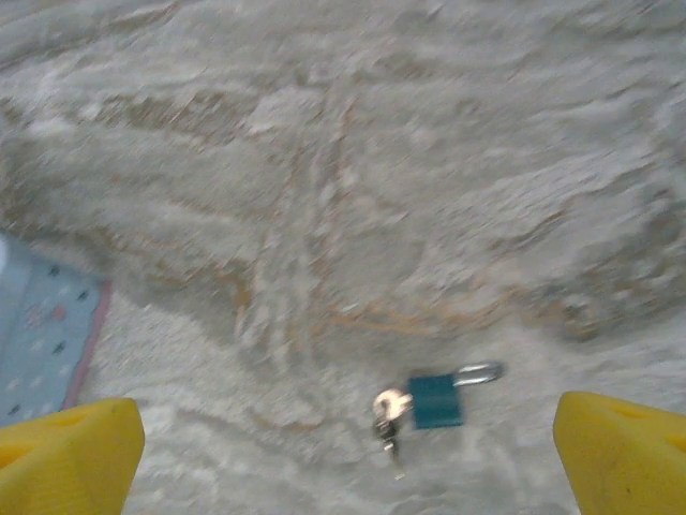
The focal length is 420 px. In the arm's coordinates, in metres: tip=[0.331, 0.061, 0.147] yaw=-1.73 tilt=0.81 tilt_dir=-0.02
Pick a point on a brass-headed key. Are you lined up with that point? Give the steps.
Brass-headed key: pixel (390, 408)
Going straight down, the gripper lands at: (385, 411)
Error right in the picture ≈ 0.003 m
Error up in the picture ≈ 0.001 m
Picture right, in the arm's axes = (cos(yaw), sin(yaw)) = (cos(-1.73), sin(-1.73)) = (-0.159, -0.987)
Picture up, in the arm's axes = (-sin(yaw), cos(yaw)) = (0.987, -0.159)
Move = error right * picture right + error up * picture up = 0.003 * (-0.159, -0.987) + 0.001 * (0.987, -0.159) = (0.001, -0.003) m
Target = tip + move = (0.331, 0.061) + (0.001, -0.003) = (0.332, 0.058) m
Distance to move = sqrt(0.001^2 + (-0.003)^2) = 0.003 m
Lined up (within 0.02 m)? 0.003 < 0.02, so yes
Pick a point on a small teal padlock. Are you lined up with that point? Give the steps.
Small teal padlock: pixel (436, 399)
Going straight down, the gripper lands at: (385, 411)
Error right in the picture ≈ 0.026 m
Error up in the picture ≈ 0.005 m
Picture right, in the arm's axes = (cos(yaw), sin(yaw)) = (cos(-1.73), sin(-1.73)) = (-0.159, -0.987)
Picture up, in the arm's axes = (-sin(yaw), cos(yaw)) = (0.987, -0.159)
Move = error right * picture right + error up * picture up = 0.026 * (-0.159, -0.987) + 0.005 * (0.987, -0.159) = (0.001, -0.026) m
Target = tip + move = (0.331, 0.061) + (0.001, -0.026) = (0.332, 0.035) m
Distance to move = sqrt(0.001^2 + (-0.026)^2) = 0.026 m
Lined up (within 0.02 m)? 0.026 >= 0.02, so no
